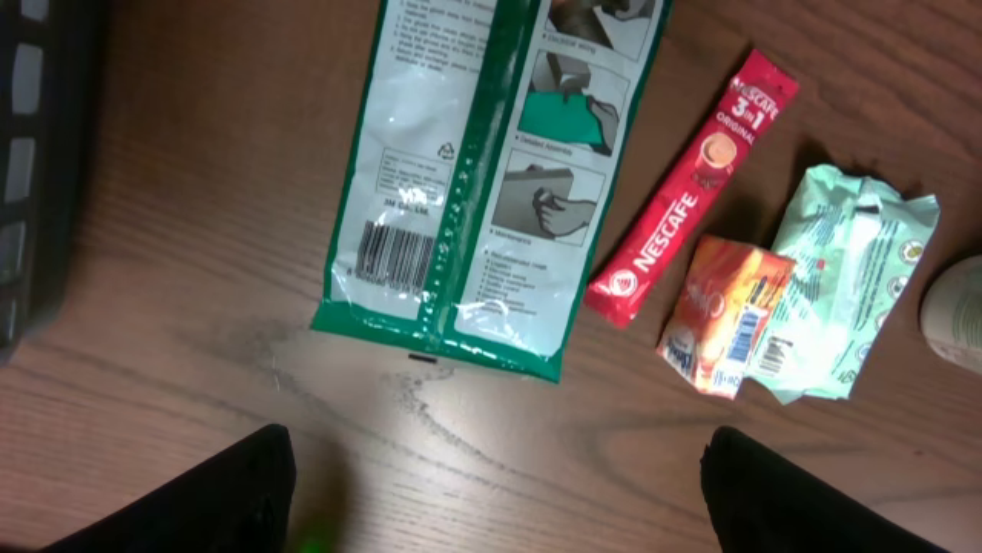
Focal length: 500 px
The axial distance from the jaws to the long shiny green packet at pixel <477, 169> is 6.8 inches.
In the end effector frame, the vertical misalignment between the approach axis and the long shiny green packet at pixel <477, 169> is 0.4 inches up.
I need to move sideways to line up with the long shiny green packet at pixel <477, 169>, and the move is 0.3 inches to the left.
